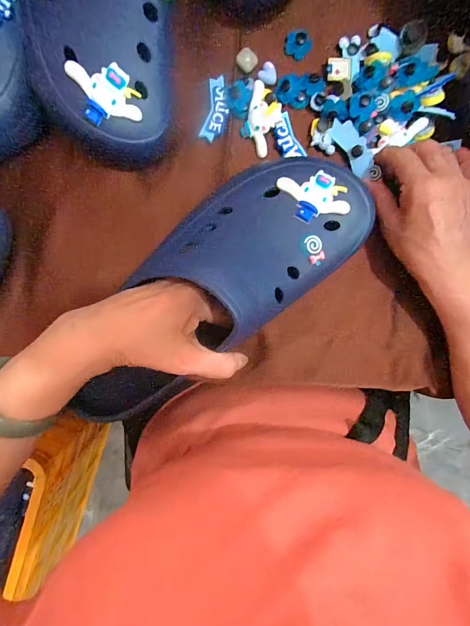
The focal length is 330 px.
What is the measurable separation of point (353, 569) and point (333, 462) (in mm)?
72

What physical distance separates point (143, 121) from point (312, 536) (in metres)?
0.320

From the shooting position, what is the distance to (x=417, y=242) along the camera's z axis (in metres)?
0.277

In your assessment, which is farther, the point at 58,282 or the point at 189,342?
the point at 58,282

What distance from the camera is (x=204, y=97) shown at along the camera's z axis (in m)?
0.317

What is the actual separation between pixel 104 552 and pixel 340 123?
38.9 cm

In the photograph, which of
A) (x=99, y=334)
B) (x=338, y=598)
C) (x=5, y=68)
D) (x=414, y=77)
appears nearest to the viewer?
(x=338, y=598)

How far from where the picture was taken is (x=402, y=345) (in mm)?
326

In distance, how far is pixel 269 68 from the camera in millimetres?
315

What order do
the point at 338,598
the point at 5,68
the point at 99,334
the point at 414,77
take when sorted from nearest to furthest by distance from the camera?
the point at 338,598 → the point at 99,334 → the point at 5,68 → the point at 414,77

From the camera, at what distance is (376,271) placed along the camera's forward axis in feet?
1.087

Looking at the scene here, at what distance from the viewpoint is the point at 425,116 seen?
32.0 cm

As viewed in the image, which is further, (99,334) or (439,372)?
(439,372)

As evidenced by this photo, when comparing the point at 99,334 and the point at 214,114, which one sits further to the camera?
the point at 214,114

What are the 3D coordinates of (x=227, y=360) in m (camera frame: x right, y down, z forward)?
(-0.006, 0.036, 0.248)

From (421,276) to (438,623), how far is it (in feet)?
0.759

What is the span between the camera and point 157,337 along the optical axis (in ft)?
0.754

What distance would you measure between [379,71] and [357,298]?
21.0 cm

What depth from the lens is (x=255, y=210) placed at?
0.867 ft

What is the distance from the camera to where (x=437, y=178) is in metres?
0.261

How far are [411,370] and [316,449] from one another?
13.9 centimetres

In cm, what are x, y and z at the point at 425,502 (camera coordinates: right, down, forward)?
(11.8, 11.7, 20.5)

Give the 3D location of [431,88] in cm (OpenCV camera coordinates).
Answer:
(18.0, -20.6, 30.5)
